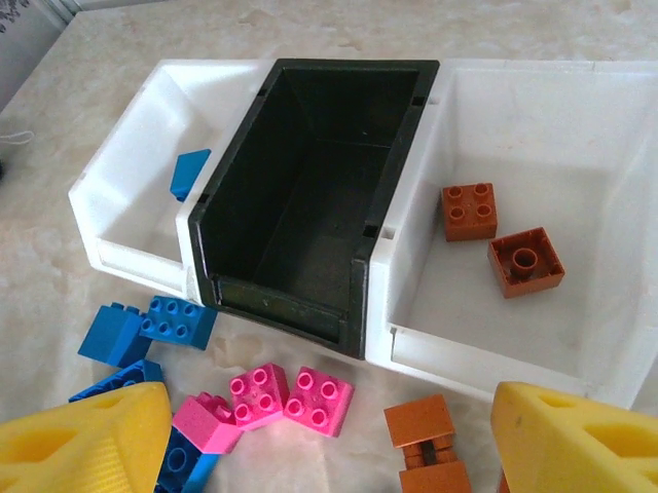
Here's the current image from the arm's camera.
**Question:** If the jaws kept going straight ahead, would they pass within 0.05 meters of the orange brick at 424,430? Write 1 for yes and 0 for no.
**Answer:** 0

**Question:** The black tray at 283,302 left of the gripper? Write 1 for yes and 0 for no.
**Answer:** 1

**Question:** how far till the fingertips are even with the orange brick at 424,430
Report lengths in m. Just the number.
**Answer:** 0.073

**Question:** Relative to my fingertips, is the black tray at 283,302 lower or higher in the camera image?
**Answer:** higher

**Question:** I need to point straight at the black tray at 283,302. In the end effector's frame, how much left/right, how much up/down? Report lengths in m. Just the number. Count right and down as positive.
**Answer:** -0.028, 0.062

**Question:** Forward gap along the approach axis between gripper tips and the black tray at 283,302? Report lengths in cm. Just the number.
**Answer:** 13.8

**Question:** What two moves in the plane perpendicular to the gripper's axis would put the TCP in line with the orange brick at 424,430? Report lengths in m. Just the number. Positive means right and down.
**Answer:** 0.047, 0.096

